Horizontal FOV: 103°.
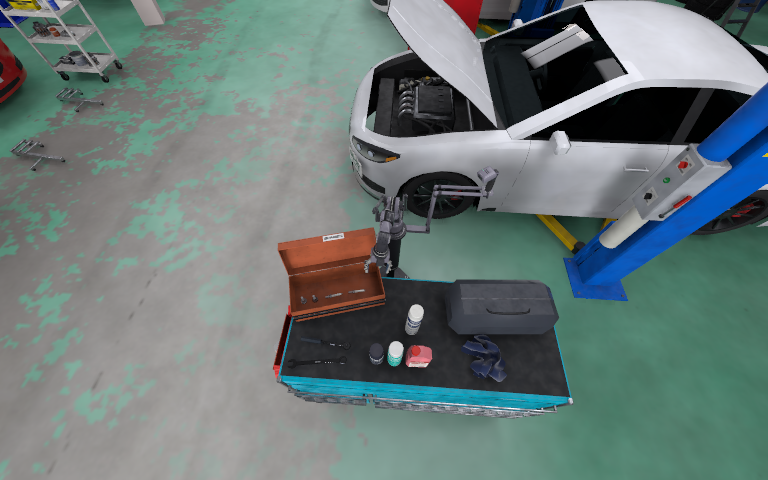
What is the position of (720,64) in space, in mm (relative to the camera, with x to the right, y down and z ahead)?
(2315, -1208, 2114)

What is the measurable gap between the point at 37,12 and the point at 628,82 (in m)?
6.184

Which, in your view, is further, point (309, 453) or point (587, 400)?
point (587, 400)

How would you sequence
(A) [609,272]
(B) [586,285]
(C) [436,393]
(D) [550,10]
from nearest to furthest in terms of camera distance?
(C) [436,393] < (A) [609,272] < (B) [586,285] < (D) [550,10]

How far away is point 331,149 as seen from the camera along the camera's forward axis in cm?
368.1

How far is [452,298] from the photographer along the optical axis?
1466 millimetres

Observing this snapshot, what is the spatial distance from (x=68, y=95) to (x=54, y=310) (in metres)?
3.402

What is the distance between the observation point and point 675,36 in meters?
2.273

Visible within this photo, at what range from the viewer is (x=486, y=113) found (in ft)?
7.678

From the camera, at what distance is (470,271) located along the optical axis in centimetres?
282.1

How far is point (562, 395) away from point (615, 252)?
4.942 ft

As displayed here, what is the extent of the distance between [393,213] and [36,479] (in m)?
2.891

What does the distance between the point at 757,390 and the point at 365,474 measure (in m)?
2.973

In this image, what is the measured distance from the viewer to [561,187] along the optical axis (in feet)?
8.594

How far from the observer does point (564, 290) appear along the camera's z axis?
8.962 feet

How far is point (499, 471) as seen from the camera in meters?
2.026

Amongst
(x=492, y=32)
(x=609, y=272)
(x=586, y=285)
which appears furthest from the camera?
(x=492, y=32)

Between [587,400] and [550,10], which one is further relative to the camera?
[550,10]

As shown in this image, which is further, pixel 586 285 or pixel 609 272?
pixel 586 285

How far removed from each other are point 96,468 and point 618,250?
3938 mm

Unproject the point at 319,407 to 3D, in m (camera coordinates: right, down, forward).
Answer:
(-0.464, 1.206, 2.212)

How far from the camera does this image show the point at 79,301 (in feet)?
8.582

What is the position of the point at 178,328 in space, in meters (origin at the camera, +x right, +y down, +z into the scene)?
(-1.674, 0.721, 2.504)
